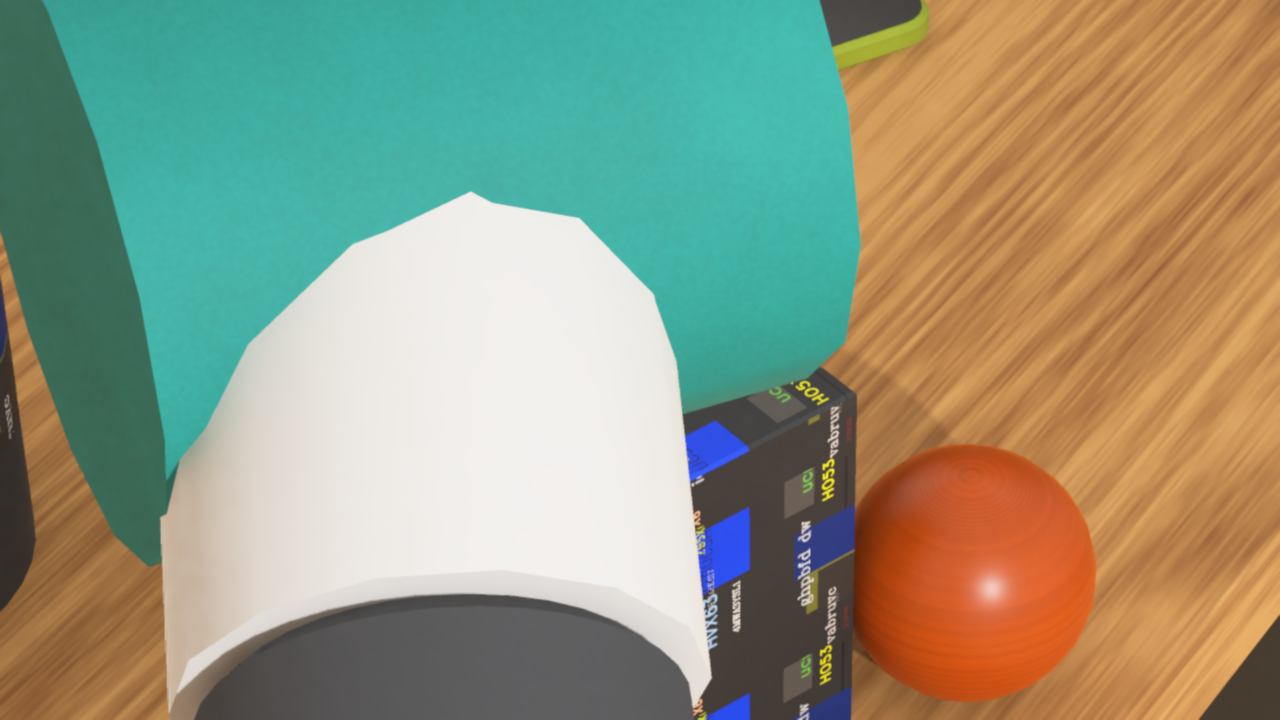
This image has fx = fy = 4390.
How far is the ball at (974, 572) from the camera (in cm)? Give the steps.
Real size ≈ 5.6 cm
Edge pixels: (972, 701), (977, 444)
Size in the image = √((977 − 972)² + (701 − 444)²) = 257 px
Distance from the camera = focal length × real size / size in the image = 4390 × 5.6 / 257 = 95.7 cm
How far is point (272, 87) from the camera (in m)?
0.467
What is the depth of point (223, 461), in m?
0.466
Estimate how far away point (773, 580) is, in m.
0.926
